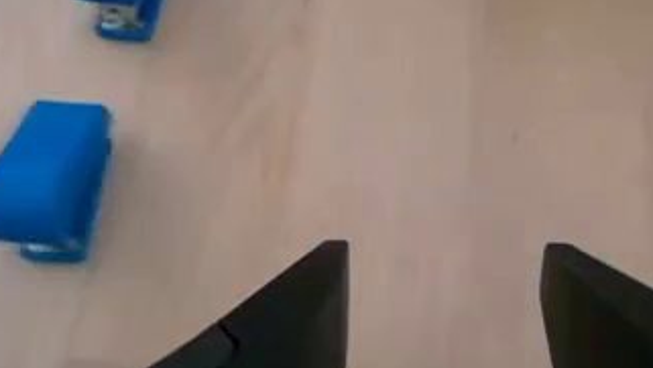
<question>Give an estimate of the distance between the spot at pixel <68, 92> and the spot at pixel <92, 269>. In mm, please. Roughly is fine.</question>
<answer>~51 mm.</answer>
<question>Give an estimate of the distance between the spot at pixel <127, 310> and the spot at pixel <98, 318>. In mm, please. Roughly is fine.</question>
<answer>~7 mm.</answer>
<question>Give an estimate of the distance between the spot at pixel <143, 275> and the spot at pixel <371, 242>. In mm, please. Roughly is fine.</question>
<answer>~56 mm.</answer>
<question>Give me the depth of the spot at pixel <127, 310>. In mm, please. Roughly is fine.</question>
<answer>~165 mm.</answer>
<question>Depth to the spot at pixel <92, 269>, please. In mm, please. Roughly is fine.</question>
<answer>~169 mm.</answer>
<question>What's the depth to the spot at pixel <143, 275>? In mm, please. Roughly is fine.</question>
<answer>~167 mm.</answer>
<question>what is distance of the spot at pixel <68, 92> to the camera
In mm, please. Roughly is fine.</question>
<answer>~186 mm.</answer>
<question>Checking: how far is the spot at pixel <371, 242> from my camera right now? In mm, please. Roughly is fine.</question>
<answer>~167 mm.</answer>
